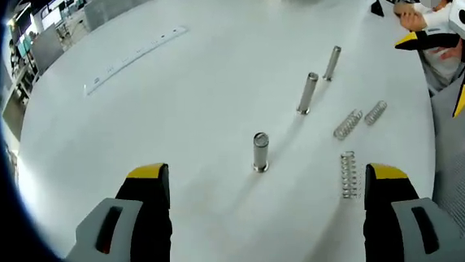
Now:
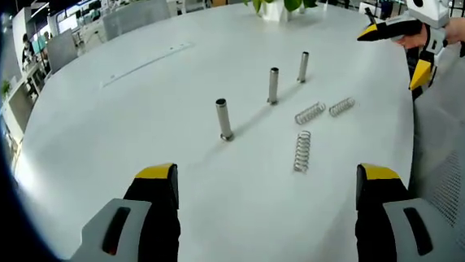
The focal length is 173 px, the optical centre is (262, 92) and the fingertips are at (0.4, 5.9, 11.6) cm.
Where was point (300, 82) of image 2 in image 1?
[326, 80]
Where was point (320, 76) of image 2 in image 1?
[345, 71]
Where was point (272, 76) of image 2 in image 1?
[309, 84]
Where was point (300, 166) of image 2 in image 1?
[347, 193]
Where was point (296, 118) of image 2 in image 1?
[335, 133]
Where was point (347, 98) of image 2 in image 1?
[379, 101]
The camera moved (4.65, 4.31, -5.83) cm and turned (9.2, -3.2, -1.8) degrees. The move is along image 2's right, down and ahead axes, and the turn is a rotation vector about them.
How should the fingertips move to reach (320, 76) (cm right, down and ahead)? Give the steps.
In image 1: (345, 71)
Lens distortion: too large to triangulate
Depth by eye ≈ 33.3 cm
Right of the camera ≈ 11.7 cm
Down from the camera ≈ -3.4 cm
From the fingertips = (right, down, depth) - fingertips = (11.7, -3.4, 33.3) - (0.4, 5.9, 11.6) = (11.3, -9.3, 21.7) cm
Between the fingers? no
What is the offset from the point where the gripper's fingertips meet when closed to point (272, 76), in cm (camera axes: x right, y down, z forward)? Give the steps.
In image 1: (309, 84)
Lens distortion: small
With the camera's turn undone = (309, 84) rotated by (-9.2, 3.2, 1.8) degrees = (320, 114)
Shift in x = 320 - 272 = 48 px
Pixels from centre = 320 - 262 = 58 px
Depth = (focal length · move right - pixels from centre · move ahead) / shift = (173 · 4.65 - 58 · (-5.83)) / 48 = (804.45 - (-338.14)) / 48 = 1142.59 / 48 = 23.8 cm
Right of the camera = (x - centre x) · depth / focal length = (272 - 262) · 23.8 / 173 = 1.4 cm
Down from the camera = (y - centre y) · depth / focal length = (76 - 92) · 23.8 / 173 = -2.2 cm
From the fingertips = (right, down, depth) - fingertips = (1.4, -2.2, 23.8) - (0.4, 5.9, 11.6) = (1.0, -8.1, 12.2) cm
Between the fingers? no
